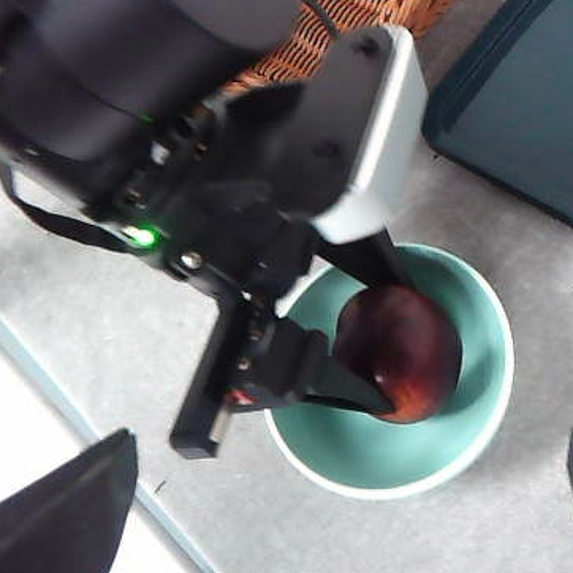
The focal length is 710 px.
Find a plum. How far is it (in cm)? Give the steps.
Pixel: (398, 342)
Edge pixels: (359, 291), (442, 408)
Size in the image = √((442 − 359)² + (408 − 291)²) = 143 px
Physical size ≈ 6.3 cm
Distance = focal length × physical size / size in the image = 710 × 6.3 / 143 = 31.3 cm
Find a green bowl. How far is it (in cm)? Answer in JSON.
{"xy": [360, 455], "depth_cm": 33.9}
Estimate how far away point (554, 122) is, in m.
0.399
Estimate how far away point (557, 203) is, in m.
0.377
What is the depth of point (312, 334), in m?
0.269
